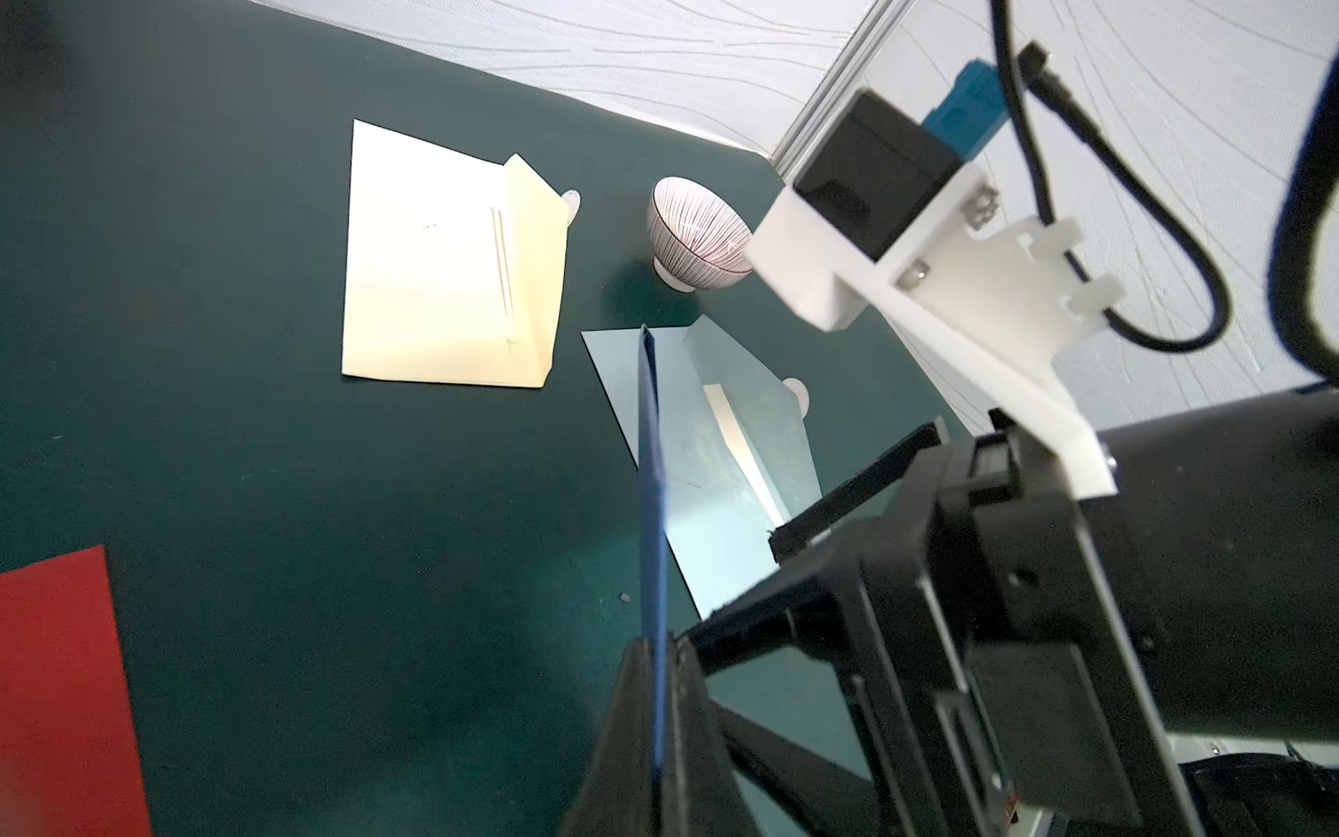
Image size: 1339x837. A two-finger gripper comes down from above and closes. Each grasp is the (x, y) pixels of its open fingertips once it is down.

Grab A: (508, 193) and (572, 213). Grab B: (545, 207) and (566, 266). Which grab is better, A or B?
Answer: A

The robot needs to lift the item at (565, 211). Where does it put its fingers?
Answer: [[509, 209], [593, 250]]

